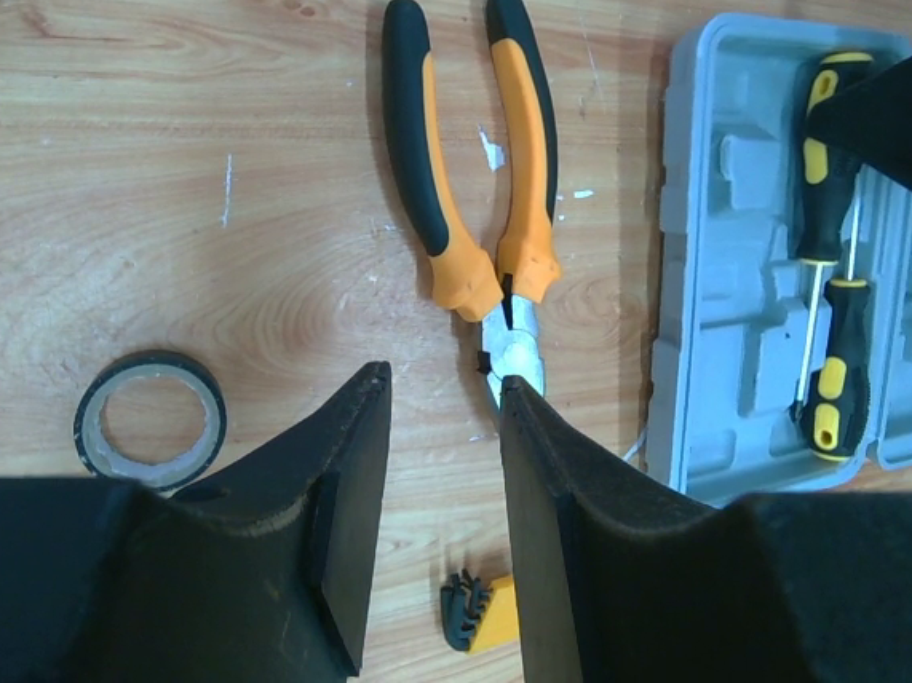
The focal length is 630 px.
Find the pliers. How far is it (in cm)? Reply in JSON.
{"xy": [497, 299], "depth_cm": 21.6}
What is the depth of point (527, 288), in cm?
21.9
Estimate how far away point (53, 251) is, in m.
0.179
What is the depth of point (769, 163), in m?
0.255
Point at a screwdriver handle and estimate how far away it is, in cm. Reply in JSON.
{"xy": [836, 415], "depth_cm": 28.1}
